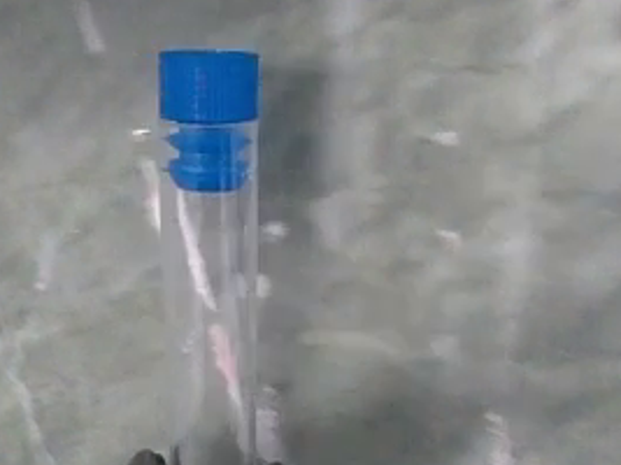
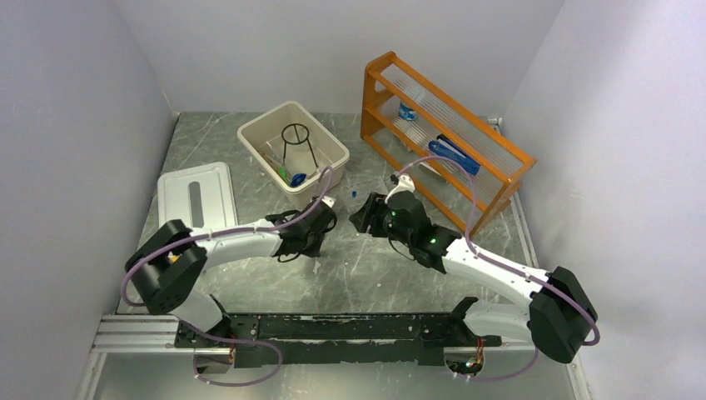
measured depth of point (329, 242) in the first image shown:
15.5 cm.
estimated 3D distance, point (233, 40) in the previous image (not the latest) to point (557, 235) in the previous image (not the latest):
5.7 cm.
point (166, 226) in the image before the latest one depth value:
15.3 cm.
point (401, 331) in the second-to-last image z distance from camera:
15.9 cm.
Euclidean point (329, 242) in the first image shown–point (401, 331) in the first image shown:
1.8 cm.
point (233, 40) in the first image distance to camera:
14.9 cm.
